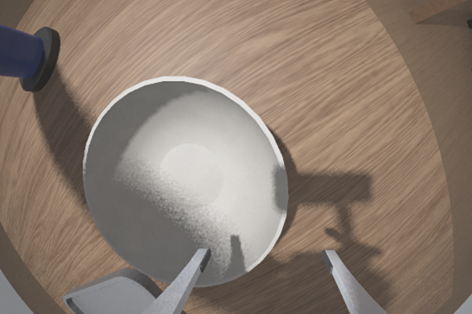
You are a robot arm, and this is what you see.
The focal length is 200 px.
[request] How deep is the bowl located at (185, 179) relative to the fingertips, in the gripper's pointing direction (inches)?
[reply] About 2.5 in.
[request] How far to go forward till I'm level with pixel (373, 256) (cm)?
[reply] About 10.0 cm.
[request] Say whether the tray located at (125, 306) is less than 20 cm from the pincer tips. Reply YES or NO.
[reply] NO.
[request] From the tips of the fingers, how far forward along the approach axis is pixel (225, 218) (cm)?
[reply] About 6.2 cm.
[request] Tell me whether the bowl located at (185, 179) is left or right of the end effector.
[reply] Left.
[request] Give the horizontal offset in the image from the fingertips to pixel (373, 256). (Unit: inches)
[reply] 5.6 in to the right.
